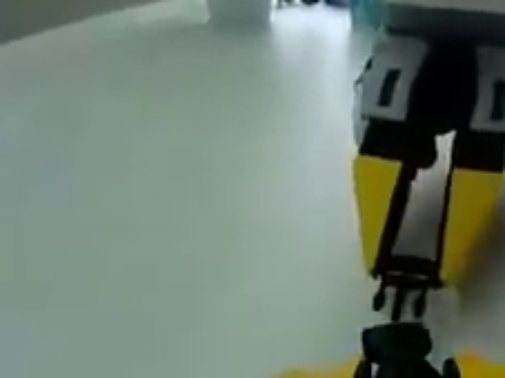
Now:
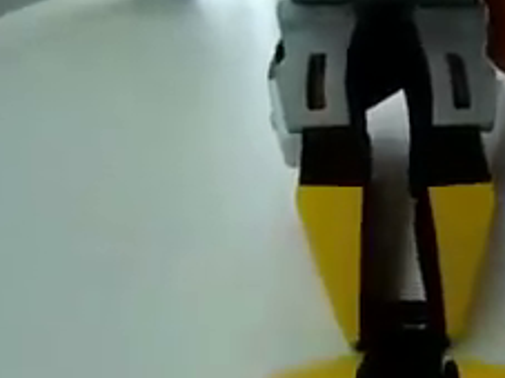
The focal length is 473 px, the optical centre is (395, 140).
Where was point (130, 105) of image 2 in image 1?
[224, 128]
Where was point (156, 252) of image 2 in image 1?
[271, 263]
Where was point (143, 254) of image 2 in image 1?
[258, 264]
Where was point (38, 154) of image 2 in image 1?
[139, 165]
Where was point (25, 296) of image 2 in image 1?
[144, 293]
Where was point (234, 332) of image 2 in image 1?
[347, 333]
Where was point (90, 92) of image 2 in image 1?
[181, 111]
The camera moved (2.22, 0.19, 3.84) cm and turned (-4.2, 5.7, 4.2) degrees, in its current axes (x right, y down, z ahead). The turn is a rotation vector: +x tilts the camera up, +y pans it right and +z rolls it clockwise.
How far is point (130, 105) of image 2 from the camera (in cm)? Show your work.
Match in image 1: (224, 128)
Lens distortion: too large to triangulate
Estimated depth ≈ 31.2 cm
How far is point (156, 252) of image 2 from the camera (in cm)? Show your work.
Match in image 1: (271, 263)
Lens distortion: too large to triangulate
Estimated depth ≈ 17.4 cm
